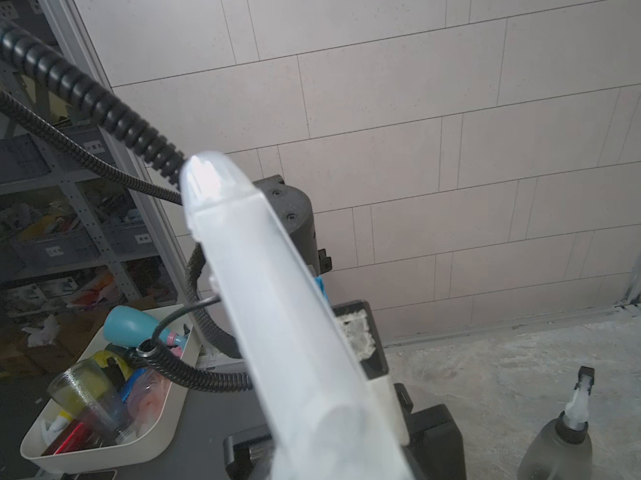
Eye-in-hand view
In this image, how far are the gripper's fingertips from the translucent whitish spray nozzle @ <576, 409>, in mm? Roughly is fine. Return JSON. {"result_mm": 440}
